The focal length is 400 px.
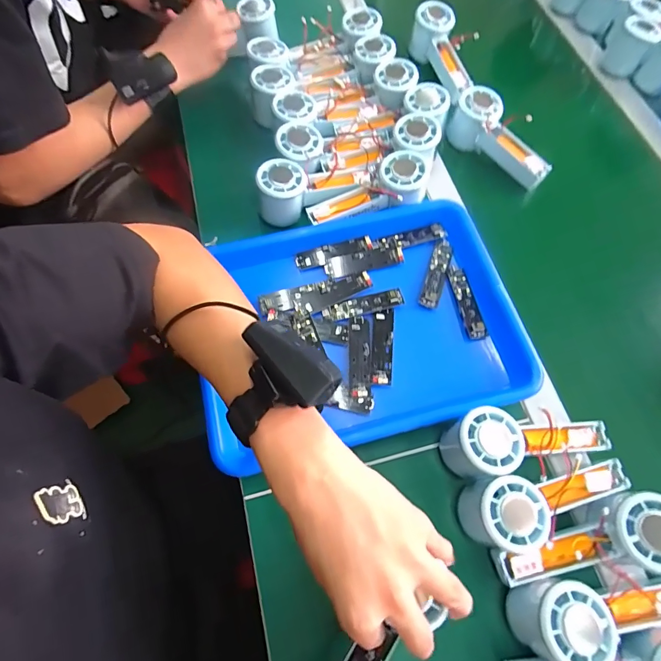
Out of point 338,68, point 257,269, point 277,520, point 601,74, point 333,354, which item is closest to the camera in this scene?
point 277,520

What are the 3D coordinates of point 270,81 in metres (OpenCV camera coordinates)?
(-0.079, -0.329, 0.529)

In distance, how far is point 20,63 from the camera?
0.378m

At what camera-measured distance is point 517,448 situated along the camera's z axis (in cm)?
35.2

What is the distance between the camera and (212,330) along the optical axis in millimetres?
307

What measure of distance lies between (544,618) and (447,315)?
281 mm

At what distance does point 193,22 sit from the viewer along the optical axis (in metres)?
0.522

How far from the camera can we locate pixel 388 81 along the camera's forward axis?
534 millimetres

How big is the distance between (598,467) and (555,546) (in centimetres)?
8.4

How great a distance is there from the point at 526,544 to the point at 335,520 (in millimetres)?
175

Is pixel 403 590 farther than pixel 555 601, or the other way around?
pixel 555 601

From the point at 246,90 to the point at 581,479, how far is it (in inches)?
26.64

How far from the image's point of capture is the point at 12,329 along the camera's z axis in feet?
0.744

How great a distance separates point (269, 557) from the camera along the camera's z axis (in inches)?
14.00

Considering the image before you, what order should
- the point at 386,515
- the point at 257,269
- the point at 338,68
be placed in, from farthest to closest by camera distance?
the point at 338,68, the point at 257,269, the point at 386,515

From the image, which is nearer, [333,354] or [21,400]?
[21,400]

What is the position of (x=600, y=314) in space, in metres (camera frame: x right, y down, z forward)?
(0.658, -0.039, 0.978)

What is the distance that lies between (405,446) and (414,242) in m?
0.243

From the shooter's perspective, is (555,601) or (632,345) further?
(632,345)

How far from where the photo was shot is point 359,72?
1.880 ft

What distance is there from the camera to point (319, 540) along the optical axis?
0.249 m

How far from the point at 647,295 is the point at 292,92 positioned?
866 millimetres

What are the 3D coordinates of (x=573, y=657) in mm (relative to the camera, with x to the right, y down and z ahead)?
(175, 236, 290)
